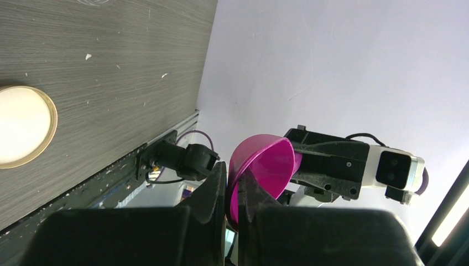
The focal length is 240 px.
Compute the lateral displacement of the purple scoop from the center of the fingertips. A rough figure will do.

right 1 centimeter

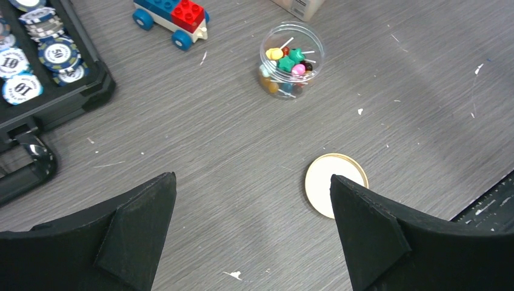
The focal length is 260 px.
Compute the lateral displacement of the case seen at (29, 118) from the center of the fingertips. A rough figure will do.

left 24 centimeters

